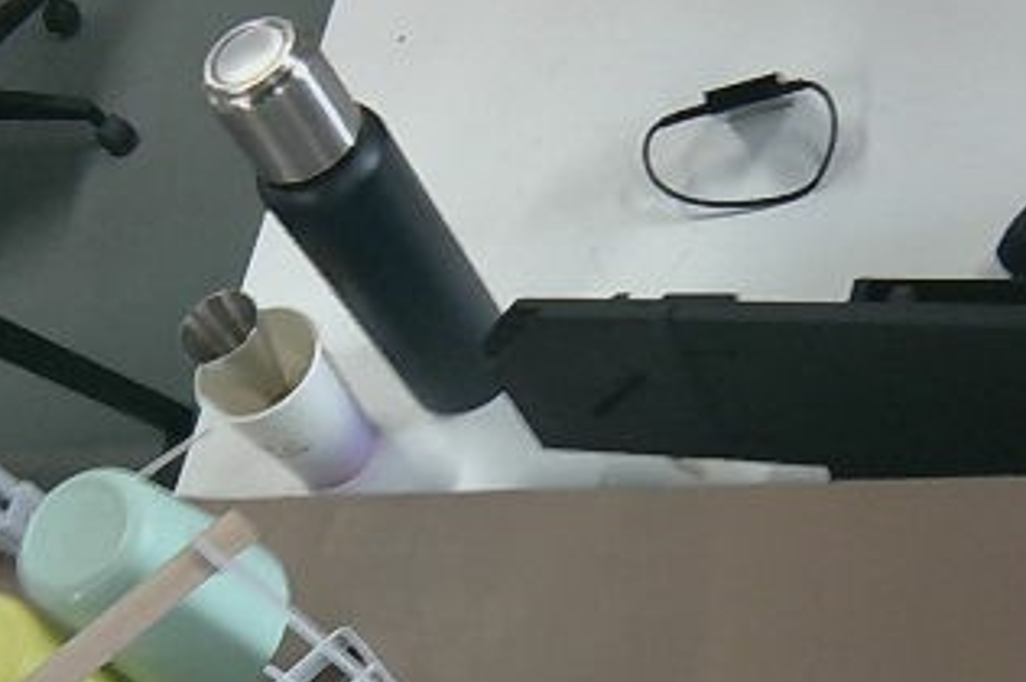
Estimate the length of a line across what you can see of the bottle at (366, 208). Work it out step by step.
True size ≈ 7.0 cm
Endpoints: (306, 256), (413, 172)
Size in the image = √((413 - 306)² + (256 - 172)²) = 136 px
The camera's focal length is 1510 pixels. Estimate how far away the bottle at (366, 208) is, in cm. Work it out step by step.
Depth = focal length · true size / size in the image = 1510 · 7.0 / 136 = 77.7 cm
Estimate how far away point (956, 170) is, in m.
0.813
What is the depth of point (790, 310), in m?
0.609
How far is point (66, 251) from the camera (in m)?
2.223
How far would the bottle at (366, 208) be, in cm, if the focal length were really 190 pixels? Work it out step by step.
Depth = focal length · true size / size in the image = 190 · 7.0 / 136 = 9.8 cm
